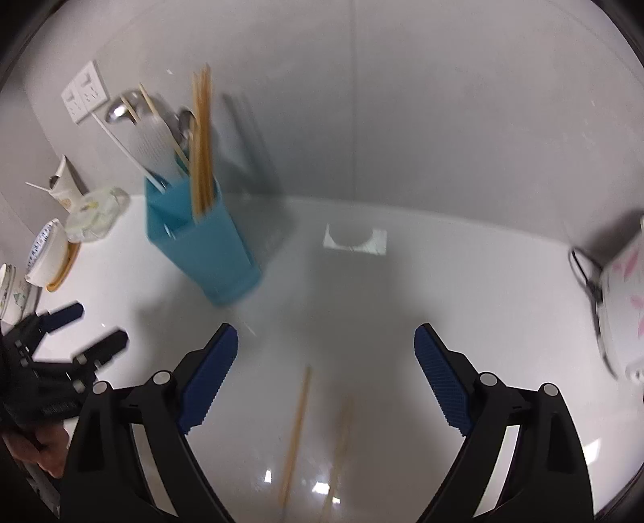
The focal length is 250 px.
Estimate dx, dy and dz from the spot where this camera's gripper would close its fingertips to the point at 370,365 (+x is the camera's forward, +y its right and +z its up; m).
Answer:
(0.109, 0.043, -0.071)

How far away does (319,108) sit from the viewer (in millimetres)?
237

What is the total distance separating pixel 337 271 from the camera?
30.1 cm

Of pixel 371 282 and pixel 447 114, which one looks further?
pixel 371 282

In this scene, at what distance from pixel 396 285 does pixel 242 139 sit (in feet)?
0.893

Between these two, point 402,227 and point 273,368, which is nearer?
point 273,368

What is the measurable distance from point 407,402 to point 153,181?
0.383 m

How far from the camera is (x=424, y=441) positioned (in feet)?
0.618

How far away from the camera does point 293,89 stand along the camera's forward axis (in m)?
0.221

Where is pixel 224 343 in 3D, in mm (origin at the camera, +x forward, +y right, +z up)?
(98, -46, -36)

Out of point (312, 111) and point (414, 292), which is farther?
point (414, 292)

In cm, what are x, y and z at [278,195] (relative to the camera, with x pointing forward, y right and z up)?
(37.2, -7.7, 10.3)

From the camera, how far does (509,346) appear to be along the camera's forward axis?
22.9cm

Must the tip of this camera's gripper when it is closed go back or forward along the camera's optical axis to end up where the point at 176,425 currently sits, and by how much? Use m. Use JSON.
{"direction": "back", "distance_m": 0.080}

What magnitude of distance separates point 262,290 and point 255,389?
4.65 inches

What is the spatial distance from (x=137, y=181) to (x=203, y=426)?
1.570 ft

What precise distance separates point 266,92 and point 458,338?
0.353m

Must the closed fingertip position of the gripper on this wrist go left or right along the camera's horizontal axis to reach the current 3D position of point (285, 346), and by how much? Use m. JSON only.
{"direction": "left", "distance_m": 0.047}

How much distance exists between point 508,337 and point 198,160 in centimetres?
40.5

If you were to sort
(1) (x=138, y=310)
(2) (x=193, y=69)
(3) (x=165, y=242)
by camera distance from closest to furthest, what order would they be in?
1. (3) (x=165, y=242)
2. (2) (x=193, y=69)
3. (1) (x=138, y=310)

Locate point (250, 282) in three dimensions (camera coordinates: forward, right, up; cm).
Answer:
(28.4, -9.2, -2.4)

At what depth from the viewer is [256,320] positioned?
0.273 meters

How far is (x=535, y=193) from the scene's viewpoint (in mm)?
244

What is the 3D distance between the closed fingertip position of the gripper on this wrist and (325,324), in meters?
0.141

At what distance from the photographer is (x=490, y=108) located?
0.181m

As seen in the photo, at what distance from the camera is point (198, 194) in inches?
8.92

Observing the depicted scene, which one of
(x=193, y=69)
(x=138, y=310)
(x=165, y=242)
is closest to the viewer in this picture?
(x=165, y=242)
